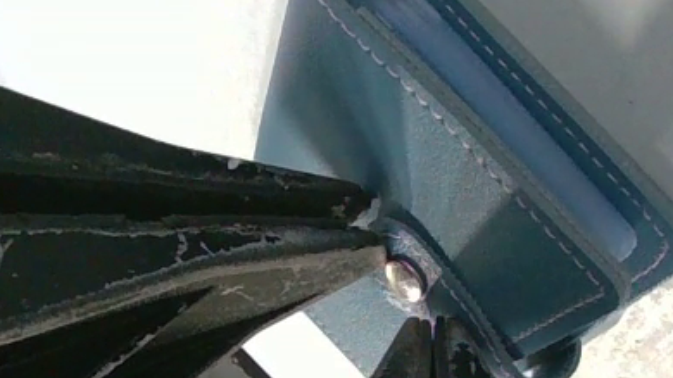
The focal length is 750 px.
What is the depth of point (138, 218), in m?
0.12
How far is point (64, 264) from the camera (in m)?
0.10
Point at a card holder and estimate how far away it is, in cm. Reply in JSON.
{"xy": [418, 107], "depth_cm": 11.5}
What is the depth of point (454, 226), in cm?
12.8
